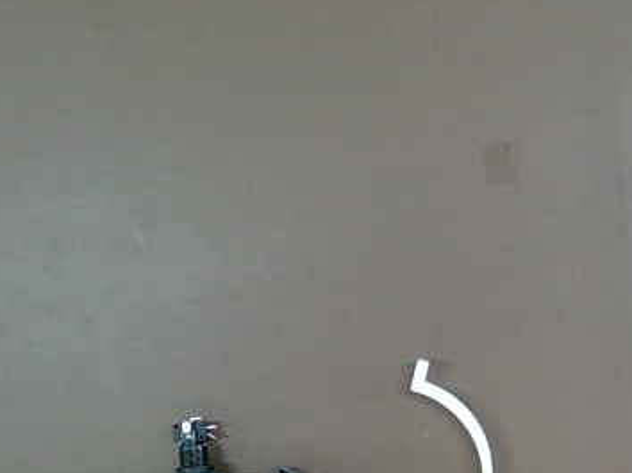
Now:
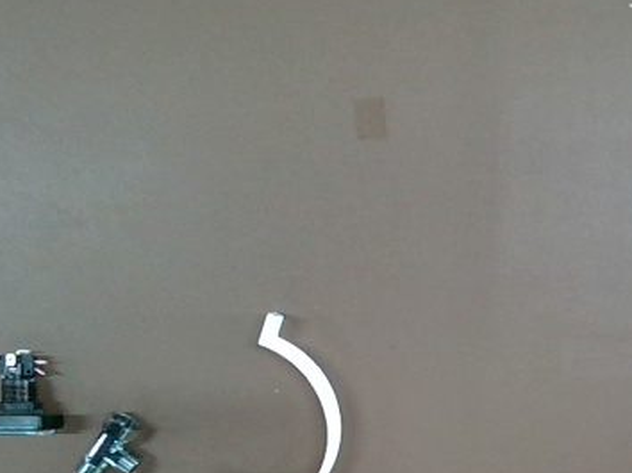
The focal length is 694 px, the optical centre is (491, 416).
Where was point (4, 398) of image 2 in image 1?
[183, 464]
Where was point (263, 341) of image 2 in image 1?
[414, 387]
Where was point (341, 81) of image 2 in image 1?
[469, 132]
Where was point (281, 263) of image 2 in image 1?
[424, 311]
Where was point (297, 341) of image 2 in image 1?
[444, 384]
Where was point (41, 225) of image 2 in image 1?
[205, 300]
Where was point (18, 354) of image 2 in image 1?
[192, 421]
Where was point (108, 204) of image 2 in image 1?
[262, 274]
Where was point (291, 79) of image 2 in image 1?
[423, 137]
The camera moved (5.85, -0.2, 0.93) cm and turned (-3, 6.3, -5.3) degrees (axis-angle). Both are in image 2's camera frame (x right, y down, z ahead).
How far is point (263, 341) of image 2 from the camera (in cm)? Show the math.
Match in image 1: (414, 387)
Lens distortion: small
With the camera's turn undone = (414, 387) rotated by (3, -6.3, 5.3) degrees = (340, 339)
Disparity in x = 340 - 263 = 77 px
Pixels from centre = 340 - 491 = -151 px
Depth = (focal length * move right - pixels from centre * move ahead) / disparity = (694 * 5.85 - (-151) * 0.93) / 77 = (4059.9 - (-140.43)) / 77 = 4200.33 / 77 = 54.5 cm
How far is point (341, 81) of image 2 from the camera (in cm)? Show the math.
Match in image 1: (469, 132)
Lens distortion: small
With the camera's turn undone = (469, 132) rotated by (3, -6.3, 5.3) degrees = (420, 82)
Disparity in x = 420 - 341 = 79 px
Pixels from centre = 420 - 491 = -71 px
Depth = (focal length * move right - pixels from centre * move ahead) / disparity = (694 * 5.85 - (-71) * 0.93) / 79 = (4059.9 - (-66.03)) / 79 = 4125.93 / 79 = 52.2 cm
